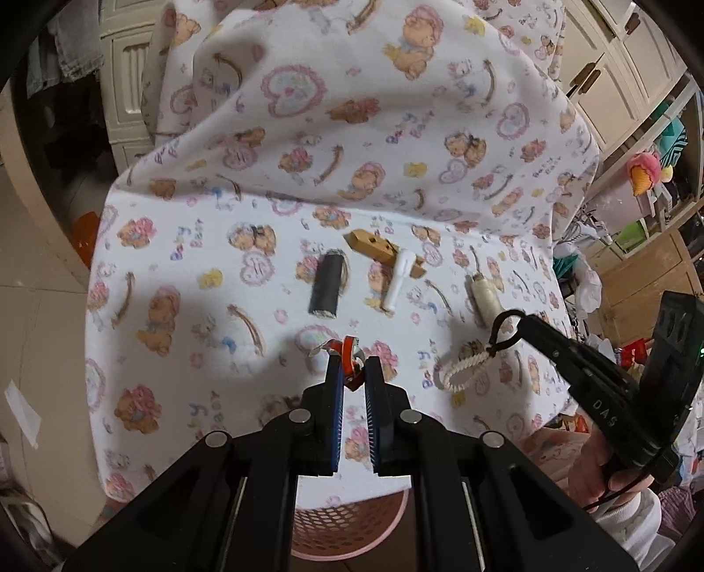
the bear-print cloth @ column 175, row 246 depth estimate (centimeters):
17
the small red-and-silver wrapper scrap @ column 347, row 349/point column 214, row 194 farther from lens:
point column 214, row 194
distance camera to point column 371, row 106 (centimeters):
13
